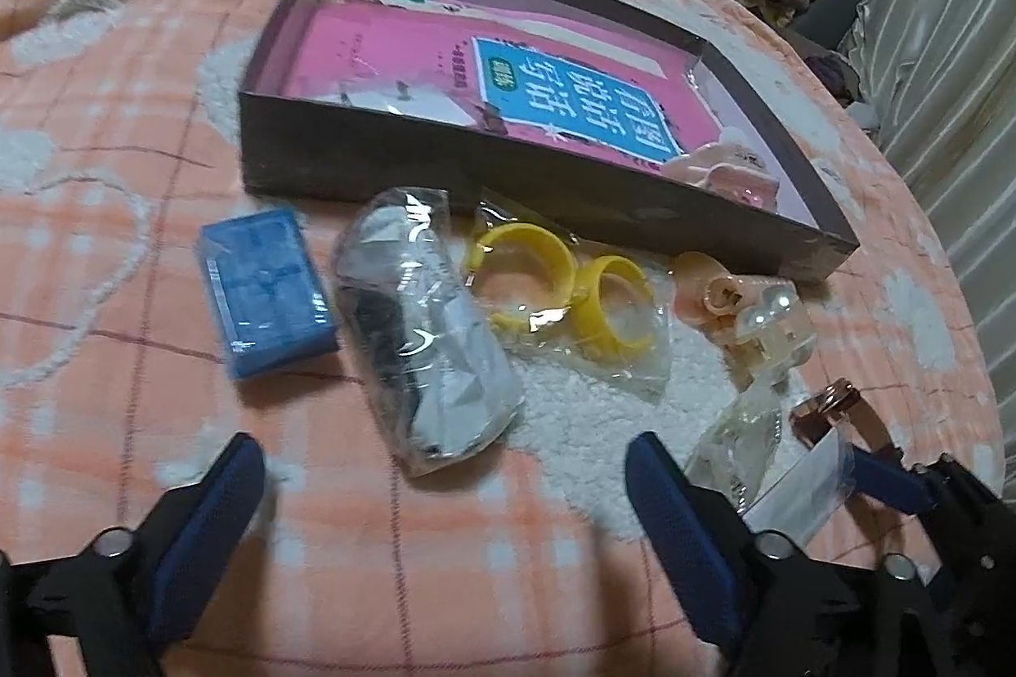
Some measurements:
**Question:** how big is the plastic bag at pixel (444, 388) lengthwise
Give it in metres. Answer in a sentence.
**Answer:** End to end, the plastic bag at pixel (444, 388) spans about 0.077 m.

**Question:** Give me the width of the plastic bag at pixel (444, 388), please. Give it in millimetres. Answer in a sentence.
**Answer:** A grasp on the plastic bag at pixel (444, 388) requires a jaw opening of about 36 mm.

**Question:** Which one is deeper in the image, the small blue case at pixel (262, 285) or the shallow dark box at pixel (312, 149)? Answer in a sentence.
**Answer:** Depth comparison of the shallow dark box at pixel (312, 149) and the small blue case at pixel (262, 285): the farther is the shallow dark box.

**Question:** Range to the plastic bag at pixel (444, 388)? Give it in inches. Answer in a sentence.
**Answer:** The plastic bag at pixel (444, 388) is at a depth of 4.9 in.

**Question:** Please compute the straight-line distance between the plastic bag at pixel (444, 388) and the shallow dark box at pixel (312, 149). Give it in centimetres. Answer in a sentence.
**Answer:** The Euclidean distance from the plastic bag at pixel (444, 388) to the shallow dark box at pixel (312, 149) measures 8.7 cm.

